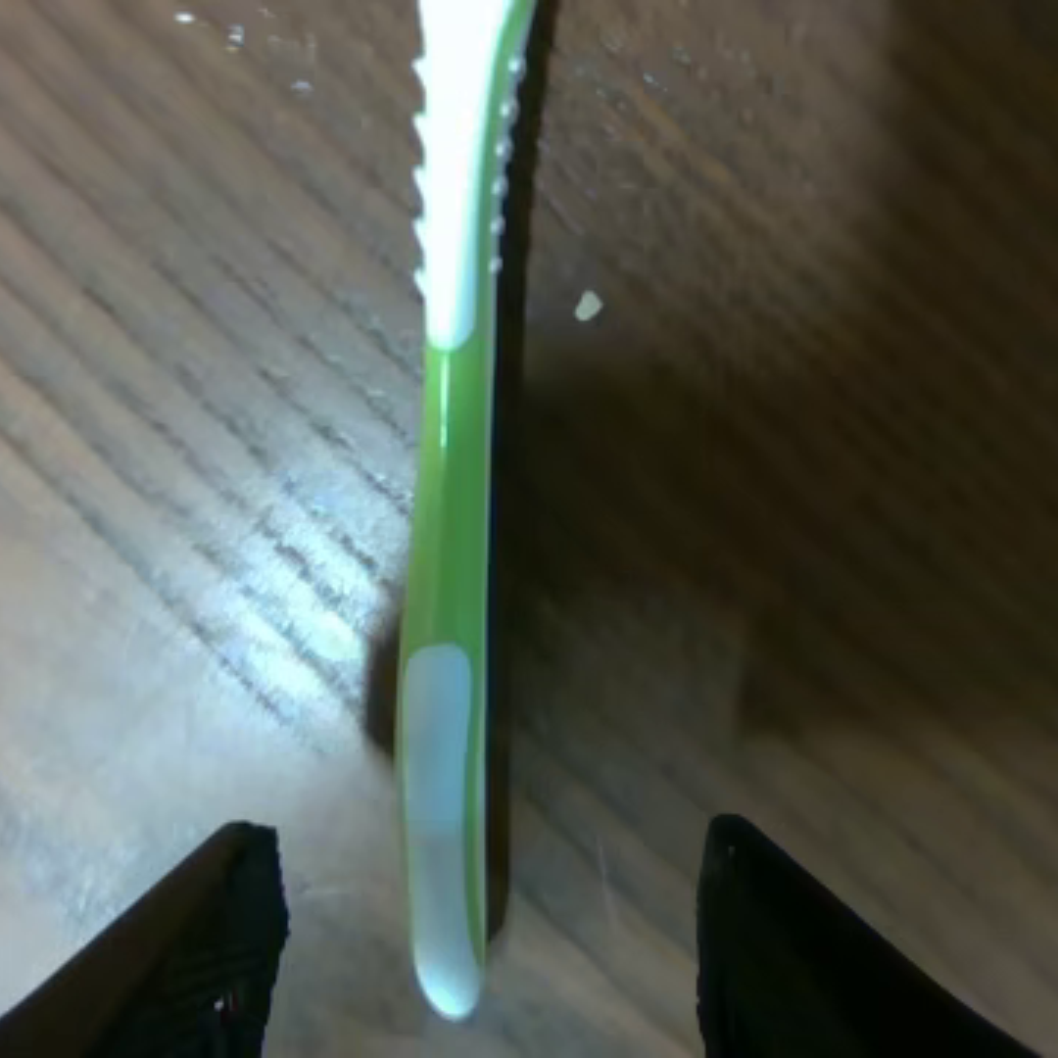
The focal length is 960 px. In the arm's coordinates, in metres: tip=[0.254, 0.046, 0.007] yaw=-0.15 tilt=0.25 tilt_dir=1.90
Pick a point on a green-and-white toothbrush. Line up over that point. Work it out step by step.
Green-and-white toothbrush: pixel (465, 69)
Spot straight below the gripper: (468, 794)
Error right in the image ~ 0.000 m
Error up in the image ~ 0.076 m
Image right, in the arm's axes = (cos(yaw), sin(yaw)) = (cos(-0.15), sin(-0.15)) = (0.989, -0.149)
Image up, in the arm's axes = (-sin(yaw), cos(yaw)) = (0.149, 0.989)
Move = error right * image right + error up * image up = 0.000 * (0.989, -0.149) + 0.076 * (0.149, 0.989) = (0.011, 0.075) m
New position = tip + move = (0.254, 0.046) + (0.011, 0.075) = (0.265, 0.121) m
Length of the move = sqrt(0.011**2 + 0.075**2) = 0.076 m
Lined up before the move (within 0.02 m)? 0.076 >= 0.02, so no
